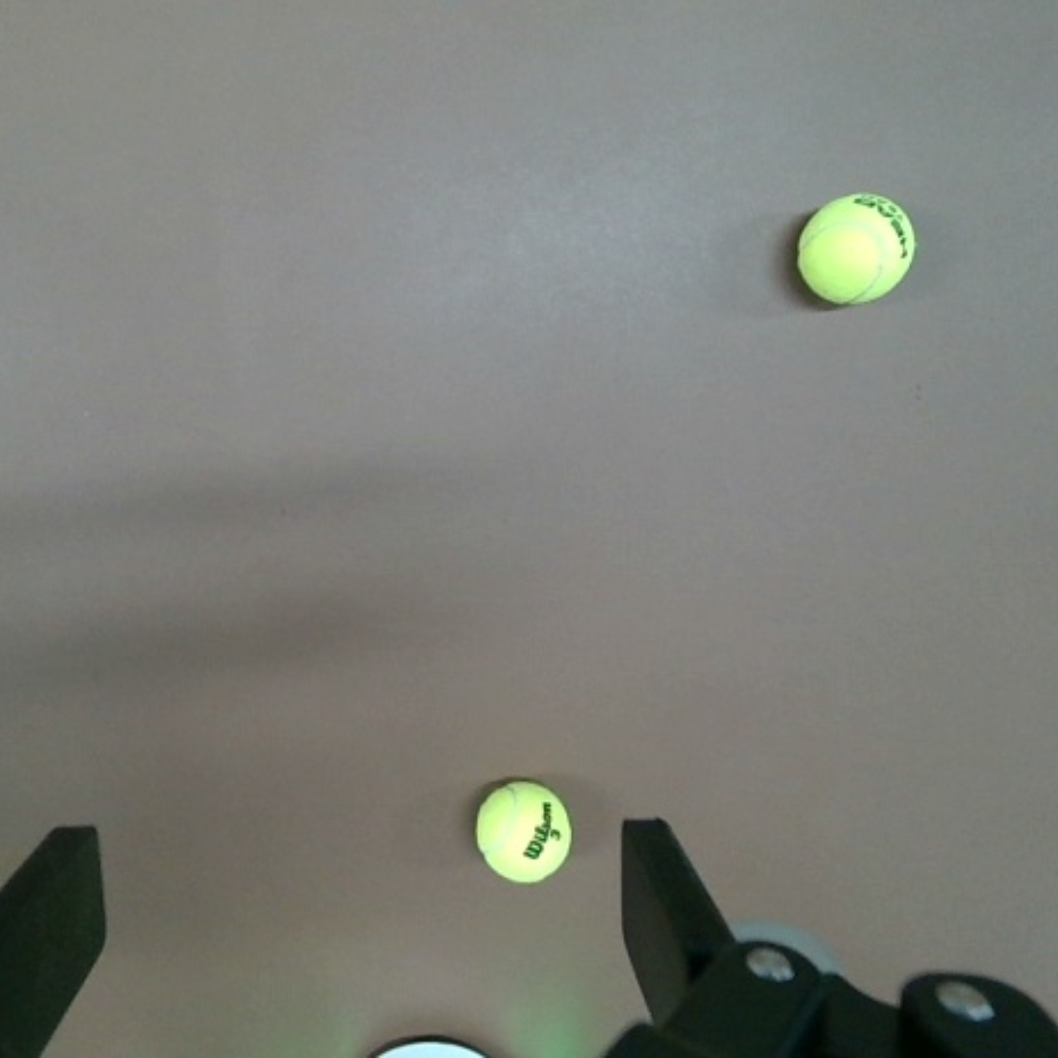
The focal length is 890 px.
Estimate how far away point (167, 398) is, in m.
0.616
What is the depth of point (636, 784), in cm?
66.7
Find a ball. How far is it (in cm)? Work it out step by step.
Pixel: (855, 247)
Opposite edges: (832, 202), (879, 296)
Span in the image = sqrt((879 - 832)^2 + (296 - 202)^2) = 105 px
Physical span ≈ 6.4 cm
Depth = focal length * physical span / span in the image = 890 * 6.4 / 105 = 54.2 cm
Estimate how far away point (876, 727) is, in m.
0.653
